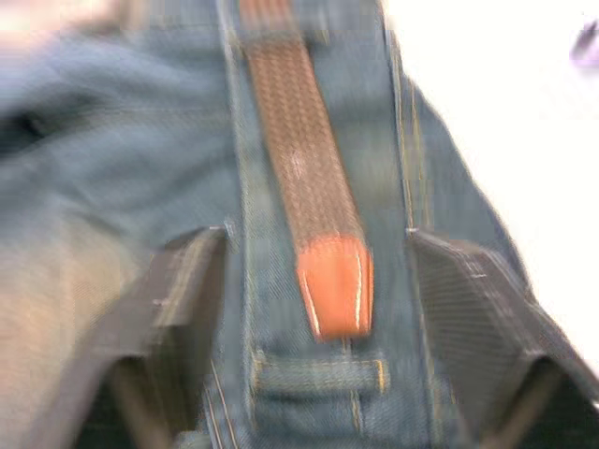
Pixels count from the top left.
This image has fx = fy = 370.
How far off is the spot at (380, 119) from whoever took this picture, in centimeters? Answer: 19.1 centimeters
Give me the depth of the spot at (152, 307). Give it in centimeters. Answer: 6.3 centimeters
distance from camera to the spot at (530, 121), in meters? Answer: 0.204 meters
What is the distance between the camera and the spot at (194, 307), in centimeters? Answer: 6.6 centimeters
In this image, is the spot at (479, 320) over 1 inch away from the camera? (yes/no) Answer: yes
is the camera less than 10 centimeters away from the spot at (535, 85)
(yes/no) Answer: no
